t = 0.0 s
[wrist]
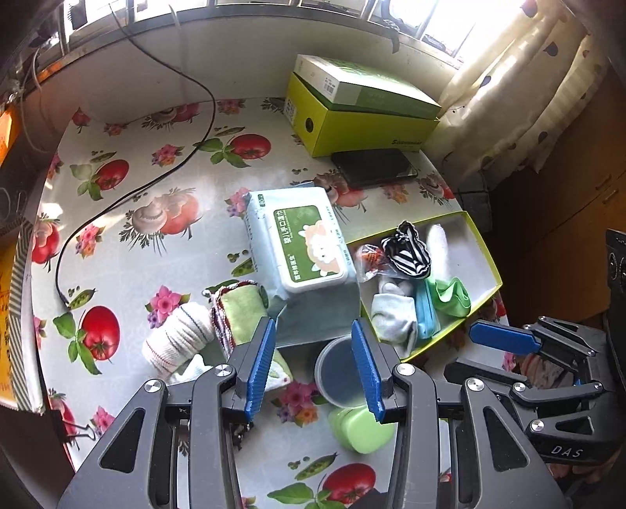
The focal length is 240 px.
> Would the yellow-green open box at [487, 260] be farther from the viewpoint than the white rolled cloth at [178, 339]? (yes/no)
yes
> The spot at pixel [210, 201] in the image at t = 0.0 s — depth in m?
0.297
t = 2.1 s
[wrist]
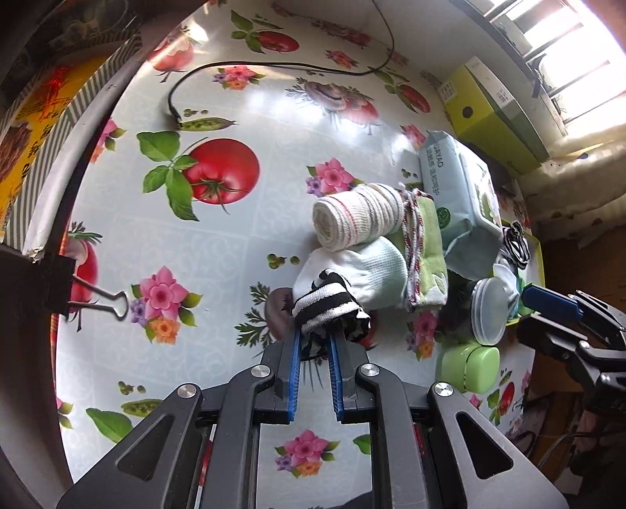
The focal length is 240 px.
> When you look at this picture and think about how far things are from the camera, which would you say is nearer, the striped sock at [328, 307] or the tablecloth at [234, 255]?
striped sock
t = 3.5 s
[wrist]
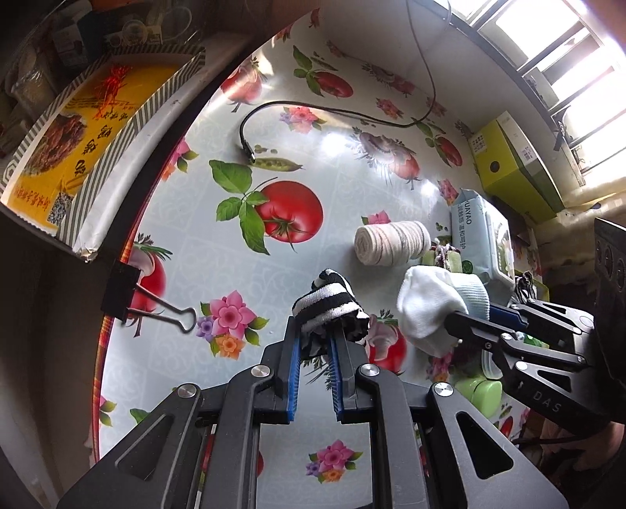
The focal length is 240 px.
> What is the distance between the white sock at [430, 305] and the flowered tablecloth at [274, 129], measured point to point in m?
0.245
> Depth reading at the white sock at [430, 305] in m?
0.143
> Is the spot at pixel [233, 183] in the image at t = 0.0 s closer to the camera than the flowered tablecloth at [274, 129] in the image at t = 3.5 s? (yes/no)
no
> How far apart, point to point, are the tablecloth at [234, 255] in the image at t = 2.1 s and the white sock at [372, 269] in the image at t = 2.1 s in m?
0.105
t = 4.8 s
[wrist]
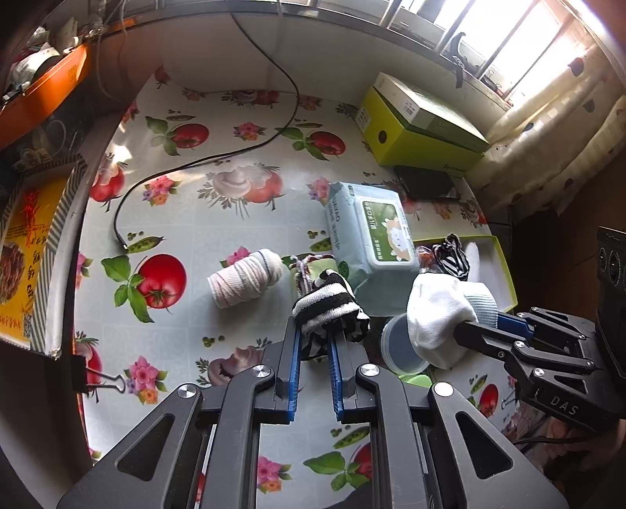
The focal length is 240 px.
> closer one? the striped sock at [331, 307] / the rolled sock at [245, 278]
striped sock
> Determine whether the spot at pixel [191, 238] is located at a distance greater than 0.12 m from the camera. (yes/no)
yes
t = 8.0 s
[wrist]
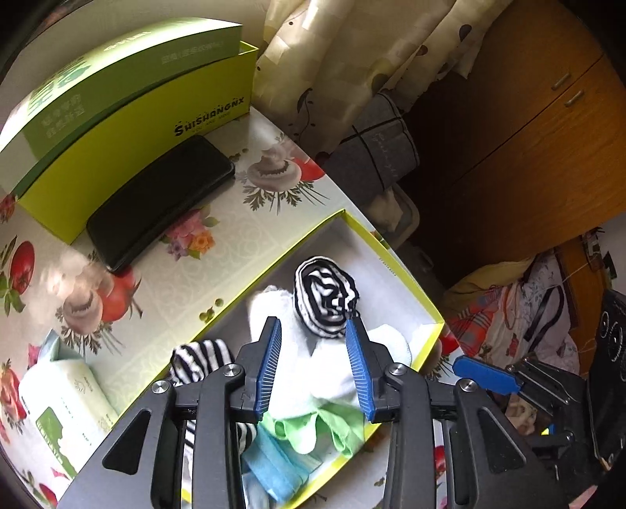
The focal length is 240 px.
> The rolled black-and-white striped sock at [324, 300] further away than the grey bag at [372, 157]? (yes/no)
no
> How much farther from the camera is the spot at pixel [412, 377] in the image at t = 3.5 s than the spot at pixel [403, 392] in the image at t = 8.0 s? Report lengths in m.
0.164
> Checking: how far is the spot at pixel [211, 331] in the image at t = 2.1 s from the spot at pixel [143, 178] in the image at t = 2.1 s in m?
0.141
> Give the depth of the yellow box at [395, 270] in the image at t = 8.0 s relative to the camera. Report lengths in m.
0.215
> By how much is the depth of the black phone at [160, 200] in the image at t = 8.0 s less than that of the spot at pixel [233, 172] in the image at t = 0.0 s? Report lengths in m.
0.134
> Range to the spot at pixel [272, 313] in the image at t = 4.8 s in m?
0.269
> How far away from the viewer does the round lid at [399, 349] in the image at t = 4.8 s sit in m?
0.230
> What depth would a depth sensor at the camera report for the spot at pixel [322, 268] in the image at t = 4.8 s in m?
0.269
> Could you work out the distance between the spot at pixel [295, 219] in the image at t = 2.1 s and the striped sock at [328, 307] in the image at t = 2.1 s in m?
0.113
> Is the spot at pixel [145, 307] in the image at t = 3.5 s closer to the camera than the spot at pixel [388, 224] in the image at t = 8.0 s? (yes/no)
yes
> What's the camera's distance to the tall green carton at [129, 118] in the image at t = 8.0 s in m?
0.130
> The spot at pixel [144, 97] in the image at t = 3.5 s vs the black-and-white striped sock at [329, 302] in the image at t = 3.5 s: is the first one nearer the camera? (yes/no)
no
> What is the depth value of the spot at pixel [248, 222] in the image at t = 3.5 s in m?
0.216
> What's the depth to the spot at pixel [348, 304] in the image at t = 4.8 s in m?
0.108
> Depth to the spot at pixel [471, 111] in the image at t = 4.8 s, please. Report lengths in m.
0.439
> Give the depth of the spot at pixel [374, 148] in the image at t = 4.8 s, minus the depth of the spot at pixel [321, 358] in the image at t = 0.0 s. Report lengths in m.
0.217
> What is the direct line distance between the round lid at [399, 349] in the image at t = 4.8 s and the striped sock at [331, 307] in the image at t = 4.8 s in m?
0.169
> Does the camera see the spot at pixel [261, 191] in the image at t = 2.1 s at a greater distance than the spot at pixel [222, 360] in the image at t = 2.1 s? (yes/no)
yes
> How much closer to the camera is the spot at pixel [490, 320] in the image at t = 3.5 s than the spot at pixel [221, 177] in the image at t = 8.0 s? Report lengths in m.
0.073
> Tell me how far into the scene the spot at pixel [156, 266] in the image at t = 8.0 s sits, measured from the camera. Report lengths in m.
0.183
